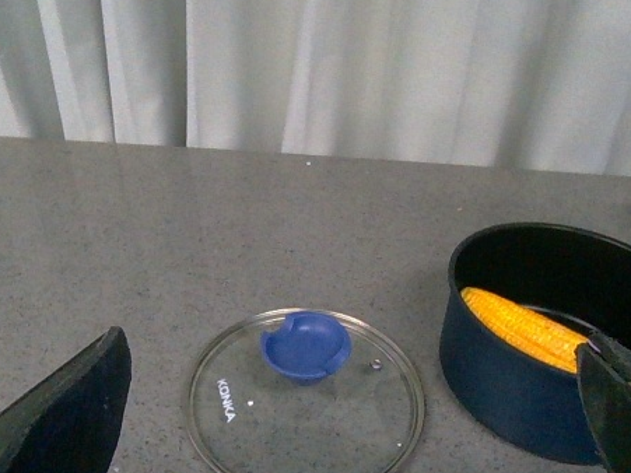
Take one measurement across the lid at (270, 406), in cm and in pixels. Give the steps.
Actual size ≈ 16.5 cm
Edge pixels: (188, 406), (423, 406)
Apparent size = 423 - 188 = 235 px
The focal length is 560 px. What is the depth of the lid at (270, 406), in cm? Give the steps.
Depth = focal length × actual size / apparent size = 560 × 16.5 / 235 = 39.3 cm
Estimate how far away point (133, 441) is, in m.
0.364
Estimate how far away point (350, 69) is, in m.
0.694
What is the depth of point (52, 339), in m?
0.445
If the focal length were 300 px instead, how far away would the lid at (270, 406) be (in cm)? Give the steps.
Depth = focal length × actual size / apparent size = 300 × 16.5 / 235 = 21.1 cm
